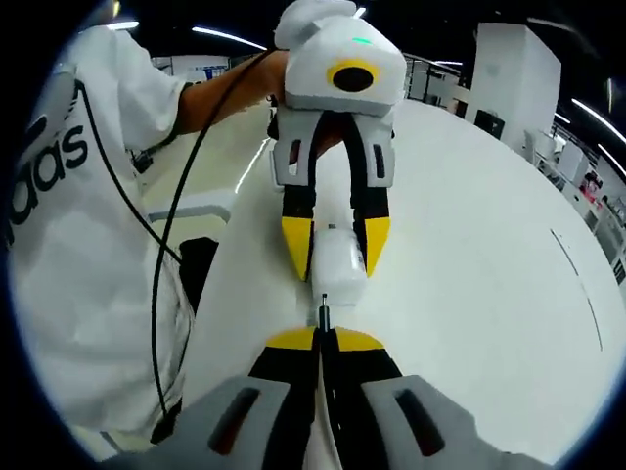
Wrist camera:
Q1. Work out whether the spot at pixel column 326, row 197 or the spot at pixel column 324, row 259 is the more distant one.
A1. spot at pixel column 326, row 197

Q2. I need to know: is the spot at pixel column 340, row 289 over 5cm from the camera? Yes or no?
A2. yes

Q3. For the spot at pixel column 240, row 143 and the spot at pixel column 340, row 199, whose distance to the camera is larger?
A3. spot at pixel column 240, row 143

